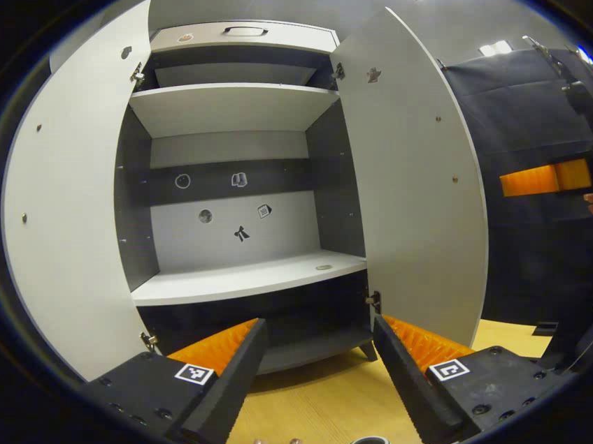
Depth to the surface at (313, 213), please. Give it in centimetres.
Roughly 72.3 cm from the viewpoint.

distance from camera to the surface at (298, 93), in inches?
The depth is 17.6 in.

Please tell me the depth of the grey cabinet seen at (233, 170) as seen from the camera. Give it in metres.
Its depth is about 0.634 m.

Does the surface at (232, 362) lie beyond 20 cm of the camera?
No

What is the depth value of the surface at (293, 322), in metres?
0.583 m or so.

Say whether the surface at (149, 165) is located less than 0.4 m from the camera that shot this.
No

